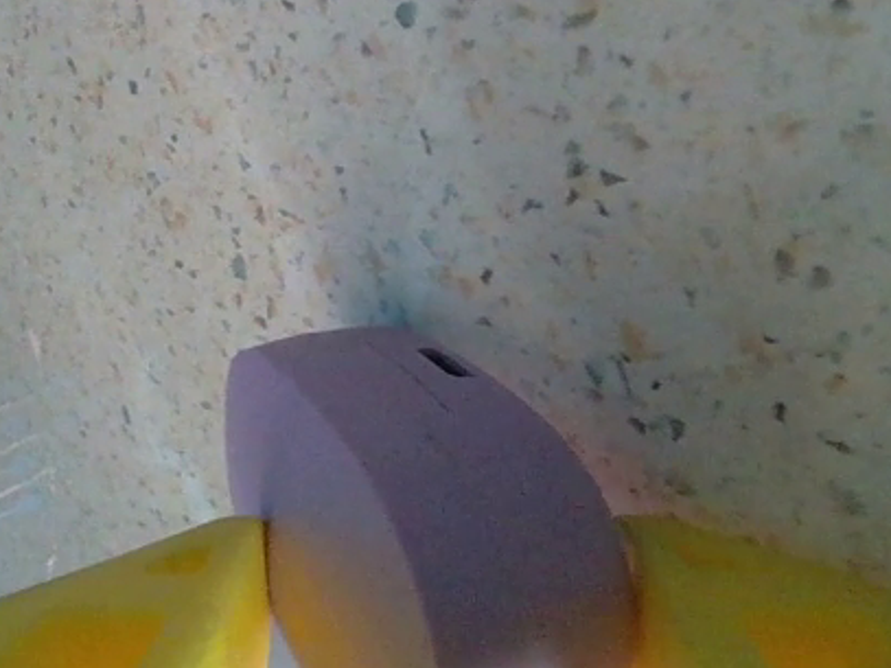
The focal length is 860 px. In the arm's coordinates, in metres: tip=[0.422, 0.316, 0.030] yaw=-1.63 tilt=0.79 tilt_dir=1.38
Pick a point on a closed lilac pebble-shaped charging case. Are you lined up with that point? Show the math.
Closed lilac pebble-shaped charging case: at (427, 550)
Spot straight below the gripper: (442, 561)
Error right in the picture ≈ 0.011 m
Error up in the picture ≈ 0.016 m
Picture right, in the arm's axes = (cos(yaw), sin(yaw)) = (cos(-1.63), sin(-1.63)) = (-0.059, -0.998)
Picture up, in the arm's axes = (-sin(yaw), cos(yaw)) = (0.998, -0.059)
Move = error right × picture right + error up × picture up = 0.011 × (-0.059, -0.998) + 0.016 × (0.998, -0.059) = (0.015, -0.012) m
New position = tip + move = (0.422, 0.316) + (0.015, -0.012) = (0.437, 0.304) m
Distance to move = √(0.015² + (-0.012)²) = 0.019 m
Lined up (within 0.02 m)? 0.019 < 0.02, so yes
